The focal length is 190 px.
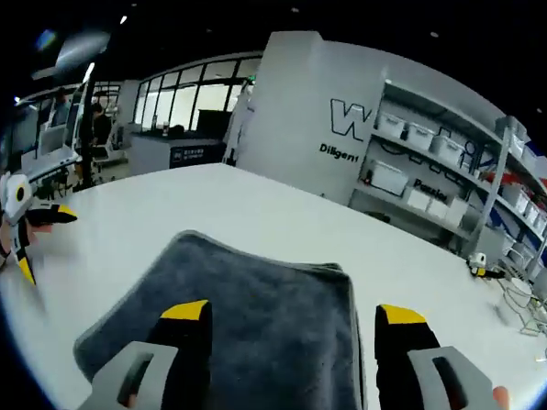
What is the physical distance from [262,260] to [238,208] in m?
0.258

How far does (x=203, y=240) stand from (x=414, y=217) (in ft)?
8.061

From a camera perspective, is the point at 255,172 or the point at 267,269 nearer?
the point at 267,269

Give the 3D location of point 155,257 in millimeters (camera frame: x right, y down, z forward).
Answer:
(-219, 91, 301)

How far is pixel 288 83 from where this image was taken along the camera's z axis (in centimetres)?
222.5

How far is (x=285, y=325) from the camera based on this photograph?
21.3 cm

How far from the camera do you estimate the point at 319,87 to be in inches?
84.14

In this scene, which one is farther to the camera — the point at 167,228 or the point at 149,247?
the point at 167,228

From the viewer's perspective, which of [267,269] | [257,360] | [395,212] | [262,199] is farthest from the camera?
[395,212]

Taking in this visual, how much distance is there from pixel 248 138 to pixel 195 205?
2.293 metres

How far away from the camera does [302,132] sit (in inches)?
94.27

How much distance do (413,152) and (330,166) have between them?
109.4 centimetres

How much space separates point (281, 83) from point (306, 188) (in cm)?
149.5

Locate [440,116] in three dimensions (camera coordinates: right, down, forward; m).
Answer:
(1.855, -1.064, 1.418)

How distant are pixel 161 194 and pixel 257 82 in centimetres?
245.4

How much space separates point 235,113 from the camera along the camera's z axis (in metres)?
2.273

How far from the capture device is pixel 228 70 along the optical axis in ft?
10.392

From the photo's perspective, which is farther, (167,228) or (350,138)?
(350,138)

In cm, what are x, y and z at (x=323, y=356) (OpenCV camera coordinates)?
(5.6, 17.9, 17.3)

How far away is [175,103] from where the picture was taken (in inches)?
159.80

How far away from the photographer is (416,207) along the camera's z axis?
5.054 ft

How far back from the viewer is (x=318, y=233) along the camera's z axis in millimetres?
524

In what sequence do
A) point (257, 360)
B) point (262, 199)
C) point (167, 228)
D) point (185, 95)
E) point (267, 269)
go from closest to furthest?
point (257, 360) → point (267, 269) → point (167, 228) → point (262, 199) → point (185, 95)
